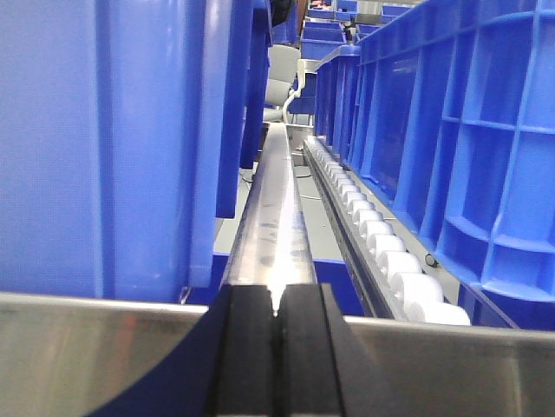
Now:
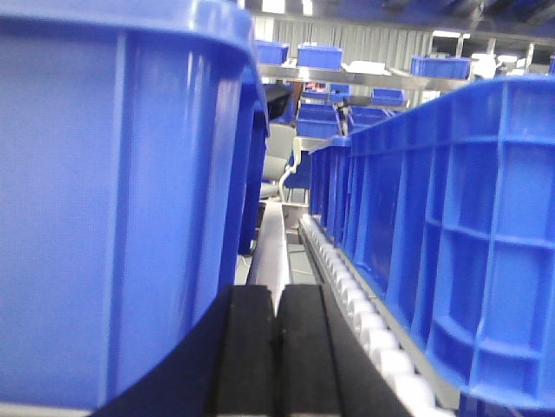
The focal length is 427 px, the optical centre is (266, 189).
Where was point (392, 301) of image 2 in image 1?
[400, 207]
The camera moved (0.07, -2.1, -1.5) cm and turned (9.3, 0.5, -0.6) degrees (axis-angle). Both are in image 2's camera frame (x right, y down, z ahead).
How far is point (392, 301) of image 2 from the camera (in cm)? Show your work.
Match in image 1: (400, 207)
Lens distortion: small
Without the rotation = (400, 207) rotated by (-9.3, -0.5, 0.6) degrees = (398, 279)
Parallax in y = 279 − 301 = -22 px
Pixels from centre = 279 − 189 = 90 px
Depth = (focal length × move down − pixels from centre × move ahead) ÷ parallax = (427 × (-2.1) − 90 × (-1.5)) ÷ (-22) = (-896.7 − (-135)) ÷ (-22) = -761.7 ÷ (-22) = 34.6 cm
